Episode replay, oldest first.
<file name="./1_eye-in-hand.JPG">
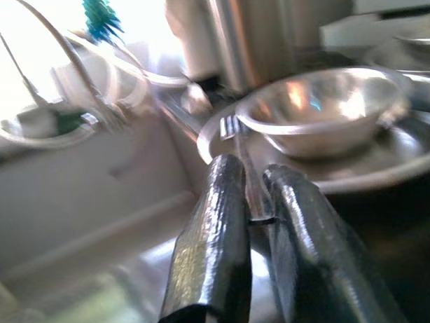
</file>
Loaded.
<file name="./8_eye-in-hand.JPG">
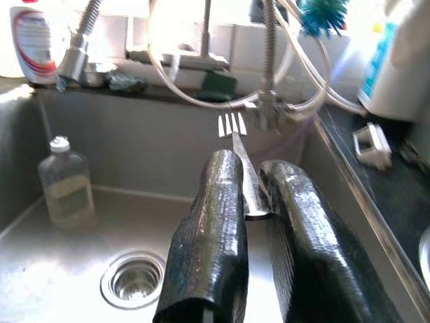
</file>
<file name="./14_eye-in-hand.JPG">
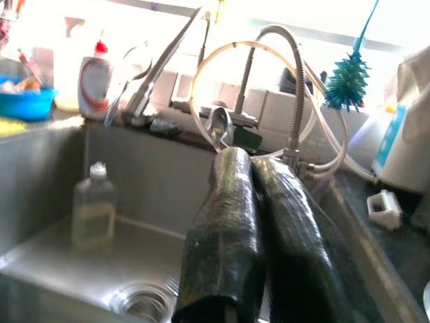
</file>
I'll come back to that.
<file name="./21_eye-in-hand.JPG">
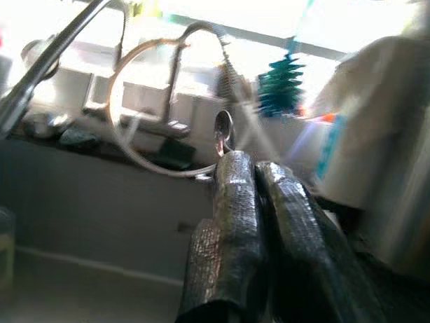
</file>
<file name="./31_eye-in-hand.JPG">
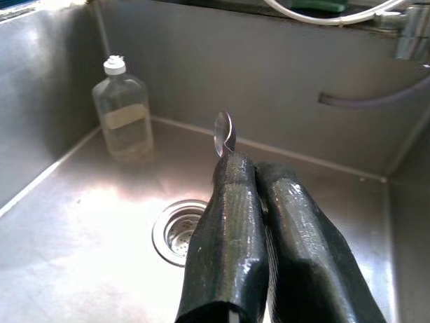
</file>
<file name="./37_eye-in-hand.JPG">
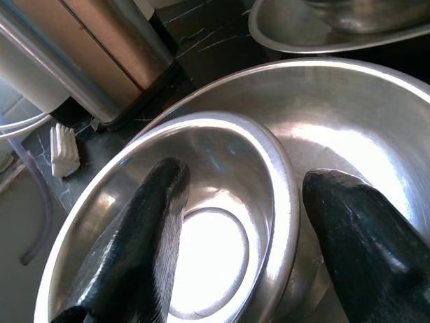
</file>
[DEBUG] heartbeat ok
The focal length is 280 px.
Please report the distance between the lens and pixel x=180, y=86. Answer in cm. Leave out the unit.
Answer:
27.5
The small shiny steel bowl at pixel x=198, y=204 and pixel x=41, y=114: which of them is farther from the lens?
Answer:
pixel x=41, y=114
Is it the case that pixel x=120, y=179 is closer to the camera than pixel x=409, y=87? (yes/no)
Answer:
no
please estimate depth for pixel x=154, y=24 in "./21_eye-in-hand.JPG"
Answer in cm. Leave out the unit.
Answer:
46.7
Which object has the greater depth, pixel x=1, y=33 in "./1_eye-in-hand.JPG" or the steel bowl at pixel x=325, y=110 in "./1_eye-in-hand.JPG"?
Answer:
pixel x=1, y=33 in "./1_eye-in-hand.JPG"
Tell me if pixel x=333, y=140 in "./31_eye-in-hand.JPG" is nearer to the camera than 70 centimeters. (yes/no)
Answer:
yes
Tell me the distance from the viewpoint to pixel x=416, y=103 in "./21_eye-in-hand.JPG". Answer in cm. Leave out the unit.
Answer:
33.6
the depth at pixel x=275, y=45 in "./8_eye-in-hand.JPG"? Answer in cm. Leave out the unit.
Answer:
34.8
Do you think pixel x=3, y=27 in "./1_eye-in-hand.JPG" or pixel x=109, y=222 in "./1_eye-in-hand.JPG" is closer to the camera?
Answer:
pixel x=3, y=27 in "./1_eye-in-hand.JPG"
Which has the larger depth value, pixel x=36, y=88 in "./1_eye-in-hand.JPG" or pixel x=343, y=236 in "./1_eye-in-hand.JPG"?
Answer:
pixel x=36, y=88 in "./1_eye-in-hand.JPG"
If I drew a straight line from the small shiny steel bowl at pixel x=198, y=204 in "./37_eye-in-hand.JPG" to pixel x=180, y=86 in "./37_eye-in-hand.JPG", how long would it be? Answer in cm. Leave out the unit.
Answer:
15.7
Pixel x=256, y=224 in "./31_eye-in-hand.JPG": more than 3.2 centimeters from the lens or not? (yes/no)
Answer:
yes
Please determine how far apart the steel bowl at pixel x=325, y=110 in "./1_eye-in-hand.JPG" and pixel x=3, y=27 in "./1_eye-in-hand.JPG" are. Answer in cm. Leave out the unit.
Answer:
53.1
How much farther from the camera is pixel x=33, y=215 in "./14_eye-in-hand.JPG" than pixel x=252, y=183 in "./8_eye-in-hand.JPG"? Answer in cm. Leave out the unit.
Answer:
42.9
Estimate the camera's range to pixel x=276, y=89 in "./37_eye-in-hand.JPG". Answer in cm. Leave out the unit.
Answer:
15.2
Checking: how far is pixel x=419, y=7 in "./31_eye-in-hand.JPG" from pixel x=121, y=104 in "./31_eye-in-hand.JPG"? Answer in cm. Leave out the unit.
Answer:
36.3
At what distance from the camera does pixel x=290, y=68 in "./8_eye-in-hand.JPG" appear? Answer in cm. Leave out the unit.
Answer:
48.5
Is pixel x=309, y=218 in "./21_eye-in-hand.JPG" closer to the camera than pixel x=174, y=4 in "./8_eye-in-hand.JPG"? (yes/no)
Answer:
yes
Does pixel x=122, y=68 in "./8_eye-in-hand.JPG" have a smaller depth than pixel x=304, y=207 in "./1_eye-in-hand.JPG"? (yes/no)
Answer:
no
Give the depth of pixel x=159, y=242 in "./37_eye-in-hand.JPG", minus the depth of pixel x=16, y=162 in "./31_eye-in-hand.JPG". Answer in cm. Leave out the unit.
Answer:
-33.2
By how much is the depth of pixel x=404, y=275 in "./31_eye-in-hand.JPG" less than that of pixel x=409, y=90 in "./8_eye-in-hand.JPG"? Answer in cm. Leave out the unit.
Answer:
6.1
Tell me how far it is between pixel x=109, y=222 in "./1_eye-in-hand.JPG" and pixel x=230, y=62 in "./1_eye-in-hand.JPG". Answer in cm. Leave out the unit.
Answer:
43.8
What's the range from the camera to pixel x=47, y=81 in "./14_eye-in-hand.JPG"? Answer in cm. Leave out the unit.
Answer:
63.7
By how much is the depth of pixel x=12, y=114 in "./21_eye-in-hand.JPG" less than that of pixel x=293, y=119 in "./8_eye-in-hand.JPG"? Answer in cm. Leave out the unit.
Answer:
14.0
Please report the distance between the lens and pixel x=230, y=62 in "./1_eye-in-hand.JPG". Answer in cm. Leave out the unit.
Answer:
40.5
